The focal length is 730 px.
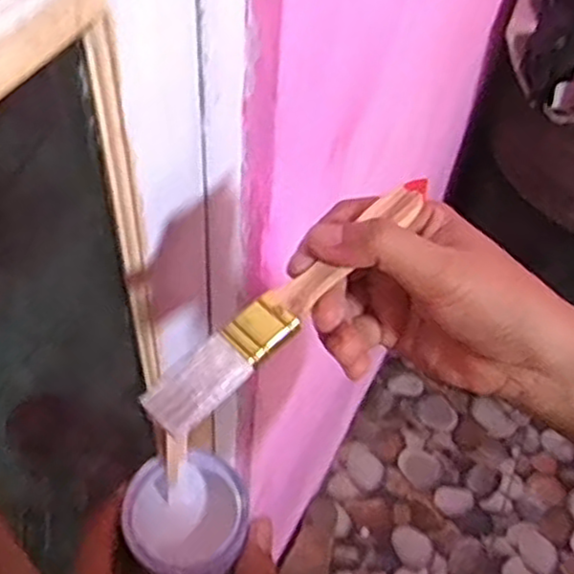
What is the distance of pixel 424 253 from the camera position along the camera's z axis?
0.315 metres

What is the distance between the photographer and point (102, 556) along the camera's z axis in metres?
0.320

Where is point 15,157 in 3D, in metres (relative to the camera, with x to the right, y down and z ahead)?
(-0.180, -0.086, 0.490)

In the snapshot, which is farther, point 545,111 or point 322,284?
point 545,111

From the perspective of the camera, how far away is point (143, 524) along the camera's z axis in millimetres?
339

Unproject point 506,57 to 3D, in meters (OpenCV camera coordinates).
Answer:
(0.363, -0.378, 1.189)

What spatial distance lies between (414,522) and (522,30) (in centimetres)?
100.7

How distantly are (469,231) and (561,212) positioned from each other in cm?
105.5

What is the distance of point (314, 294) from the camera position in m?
0.321

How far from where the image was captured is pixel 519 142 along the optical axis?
125.9cm

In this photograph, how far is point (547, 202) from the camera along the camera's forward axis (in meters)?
1.305

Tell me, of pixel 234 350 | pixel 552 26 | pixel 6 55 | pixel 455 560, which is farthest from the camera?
pixel 455 560

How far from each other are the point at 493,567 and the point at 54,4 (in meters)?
1.533

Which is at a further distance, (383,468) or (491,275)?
(383,468)

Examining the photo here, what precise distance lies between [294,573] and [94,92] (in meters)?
1.330

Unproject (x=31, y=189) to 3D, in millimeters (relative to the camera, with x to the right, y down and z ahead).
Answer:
(-174, -66, 503)

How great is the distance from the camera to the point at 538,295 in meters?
0.336

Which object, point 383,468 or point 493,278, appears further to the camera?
point 383,468

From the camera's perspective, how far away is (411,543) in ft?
5.057

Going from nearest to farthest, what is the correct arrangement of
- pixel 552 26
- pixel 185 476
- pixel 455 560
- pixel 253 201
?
pixel 185 476, pixel 253 201, pixel 552 26, pixel 455 560

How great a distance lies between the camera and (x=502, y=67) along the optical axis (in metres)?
1.202

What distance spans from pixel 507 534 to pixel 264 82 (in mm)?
1402

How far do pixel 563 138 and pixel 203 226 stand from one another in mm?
979
